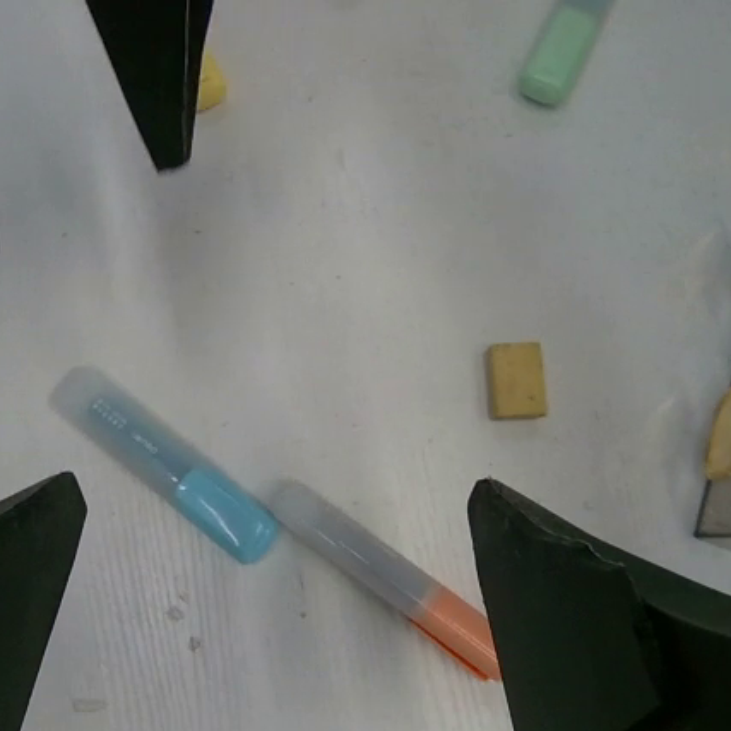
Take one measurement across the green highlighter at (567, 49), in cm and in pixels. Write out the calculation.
Actual span ≈ 2.6 cm
Endpoints: (537, 34), (586, 59)
Span in pixels = √((586 - 537)² + (59 - 34)²) = 55 px
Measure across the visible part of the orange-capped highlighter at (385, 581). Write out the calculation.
Actual span ≈ 2.0 cm
Endpoints: (375, 596), (404, 558)
Span in pixels = √((404 - 375)² + (596 - 558)²) = 48 px
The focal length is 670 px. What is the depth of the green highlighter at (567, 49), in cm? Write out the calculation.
Depth = focal length · actual span / span in pixels = 670 · 2.6 / 55 = 31.7 cm
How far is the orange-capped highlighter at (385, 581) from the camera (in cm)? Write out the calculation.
Depth = focal length · actual span / span in pixels = 670 · 2.0 / 48 = 27.9 cm
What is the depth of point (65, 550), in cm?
14.3
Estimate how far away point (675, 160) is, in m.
0.318
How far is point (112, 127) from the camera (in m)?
0.337
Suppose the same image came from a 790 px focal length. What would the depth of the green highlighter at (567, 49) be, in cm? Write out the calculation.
Depth = focal length · actual span / span in pixels = 790 · 2.6 / 55 = 37.3 cm
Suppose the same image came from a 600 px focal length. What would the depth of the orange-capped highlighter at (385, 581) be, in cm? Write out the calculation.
Depth = focal length · actual span / span in pixels = 600 · 2.0 / 48 = 25.0 cm
